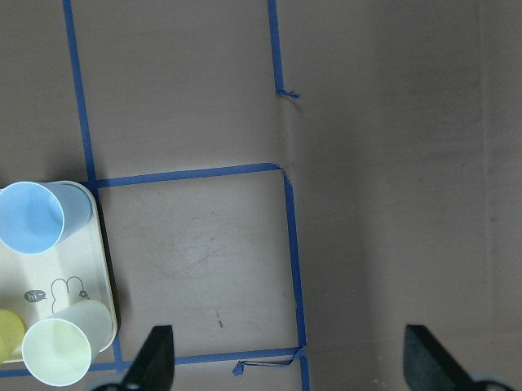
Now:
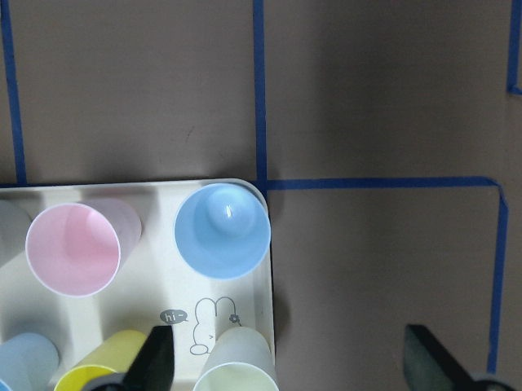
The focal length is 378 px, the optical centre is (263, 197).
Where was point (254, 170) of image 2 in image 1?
[85, 173]
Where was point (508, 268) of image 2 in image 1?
[300, 236]
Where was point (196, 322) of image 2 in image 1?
[54, 299]
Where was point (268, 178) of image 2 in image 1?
[97, 179]
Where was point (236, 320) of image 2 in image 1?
[85, 295]
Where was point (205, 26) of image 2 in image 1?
[33, 63]
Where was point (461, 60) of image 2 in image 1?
[235, 72]
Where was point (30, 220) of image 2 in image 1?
out of view
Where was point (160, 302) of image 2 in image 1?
[22, 285]
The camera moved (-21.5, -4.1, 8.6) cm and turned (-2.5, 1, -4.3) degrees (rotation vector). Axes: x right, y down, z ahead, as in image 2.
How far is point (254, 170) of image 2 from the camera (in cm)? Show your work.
Match in image 1: (85, 173)
Lens distortion: small
With the camera's turn undone = (85, 173) rotated by (2.5, -1, 4.3) degrees = (79, 142)
Disparity in x = 79 - 254 = -175 px
Pixels from centre = 79 - 263 = -184 px
Depth = (focal length * move right - pixels from centre * move ahead) / disparity = (378 * (-21.5) - (-184) * 8.6) / (-175) = (-8127 - (-1582.4)) / (-175) = -6544.6 / (-175) = 37.4 cm
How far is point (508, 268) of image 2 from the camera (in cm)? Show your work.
Match in image 1: (300, 236)
Lens distortion: small
With the camera's turn undone = (300, 236) rotated by (2.5, -1, 4.3) degrees = (291, 222)
Disparity in x = 291 - 508 = -217 px
Pixels from centre = 291 - 263 = 28 px
Depth = (focal length * move right - pixels from centre * move ahead) / disparity = (378 * (-21.5) - 28 * 8.6) / (-217) = (-8127 - 240.8) / (-217) = -8367.8 / (-217) = 38.6 cm
